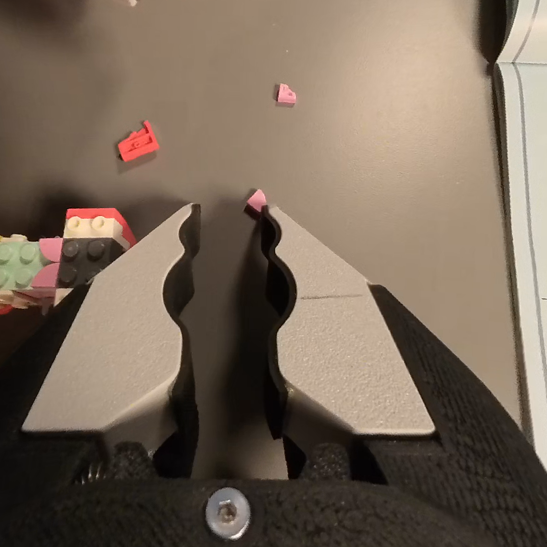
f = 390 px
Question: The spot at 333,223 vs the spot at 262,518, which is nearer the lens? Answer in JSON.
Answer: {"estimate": "spot at 262,518"}

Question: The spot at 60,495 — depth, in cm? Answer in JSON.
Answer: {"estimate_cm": 5.2}

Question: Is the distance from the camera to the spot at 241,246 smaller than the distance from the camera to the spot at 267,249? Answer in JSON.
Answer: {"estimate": false}

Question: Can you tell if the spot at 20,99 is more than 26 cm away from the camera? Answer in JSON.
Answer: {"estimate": false}

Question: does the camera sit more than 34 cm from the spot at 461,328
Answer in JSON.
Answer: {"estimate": false}

